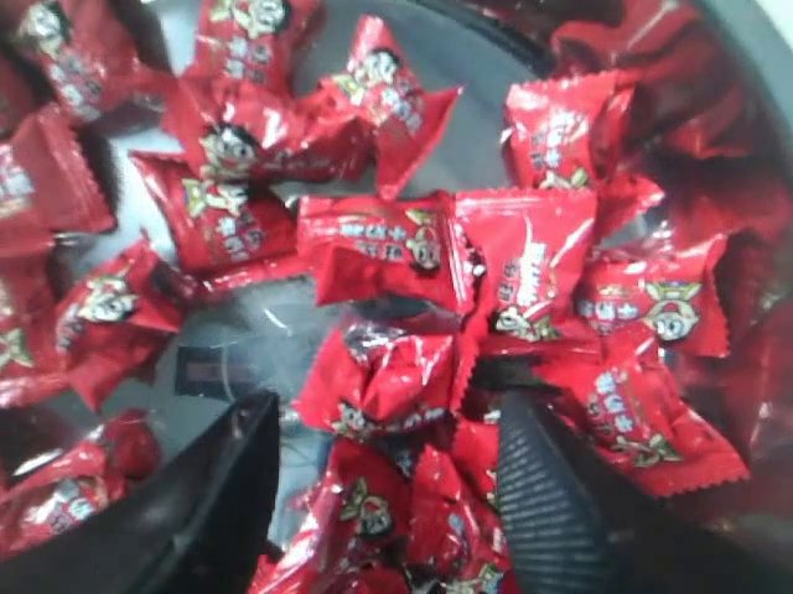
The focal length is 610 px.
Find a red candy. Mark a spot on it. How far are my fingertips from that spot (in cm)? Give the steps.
Where the fingertips would meet: at (391, 432), depth ~ 12.0 cm
Red candy: at (369, 248), depth ~ 12.8 cm
Ahead = object depth - fingertip depth = 12.8 - 12.0 = 0.8 cm
Right of the fingertips ~ -0.5 cm
Down from the fingertips ~ -3.7 cm
Distance = sqrt(ahead**2 + right**2 + down**2) = sqrt(0.8**2 + (-0.5)**2 + (-3.7)**2) = 3.8 cm
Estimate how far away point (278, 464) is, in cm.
11.7
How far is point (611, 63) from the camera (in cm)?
13.3
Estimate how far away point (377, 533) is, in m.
0.14
